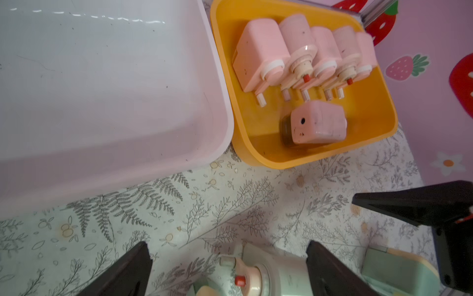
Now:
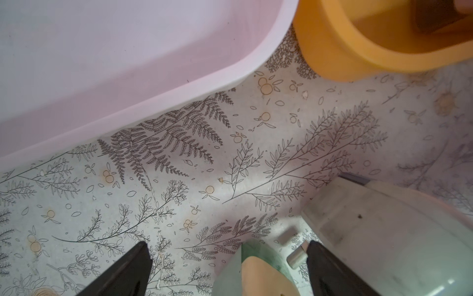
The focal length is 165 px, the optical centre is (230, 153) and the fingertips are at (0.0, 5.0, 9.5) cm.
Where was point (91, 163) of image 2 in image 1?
[49, 217]
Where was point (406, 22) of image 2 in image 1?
[278, 141]
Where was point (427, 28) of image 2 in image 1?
[287, 145]
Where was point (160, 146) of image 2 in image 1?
[129, 201]
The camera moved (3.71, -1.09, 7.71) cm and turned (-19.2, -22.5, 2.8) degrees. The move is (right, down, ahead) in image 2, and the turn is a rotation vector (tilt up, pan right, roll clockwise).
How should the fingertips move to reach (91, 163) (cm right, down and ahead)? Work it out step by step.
Same point in image 1: (49, 217)
Lens distortion: small
Corrected for the turn = (49, 217) rotated by (19.2, 22.5, -2.8) degrees = (160, 155)
Shift in x = 160 - 91 = 69 px
Pixels from centre = 160 - 230 = -70 px
Depth = (focal length · move right - pixels from centre · move ahead) / shift = (165 · 3.71 - (-70) · 7.71) / 69 = (612.15 - (-539.7)) / 69 = 1151.85 / 69 = 16.7 cm
Right of the camera = (x - centre x) · depth / focal length = (91 - 230) · 16.7 / 165 = -14.1 cm
Down from the camera = (y - centre y) · depth / focal length = (163 - 153) · 16.7 / 165 = 1.0 cm
From the fingertips = (right, down, depth) - fingertips = (-14.1, 1.0, 16.7) - (0.0, 5.0, 9.5) = (-14.1, -4.0, 7.2) cm
Would closing now pinch that exact spot? no
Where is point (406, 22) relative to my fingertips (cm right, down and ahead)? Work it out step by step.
Same point in image 1: (278, 141)
Lens distortion: small, but non-square pixels can throw off triangulation
Depth ≈ 14.3 cm
Right of the camera ≈ 15.2 cm
Down from the camera ≈ -10.6 cm
From the fingertips = (right, down, depth) - fingertips = (15.2, -10.6, 14.3) - (0.0, 5.0, 9.5) = (15.2, -15.6, 4.8) cm
Would closing now pinch that exact spot? no
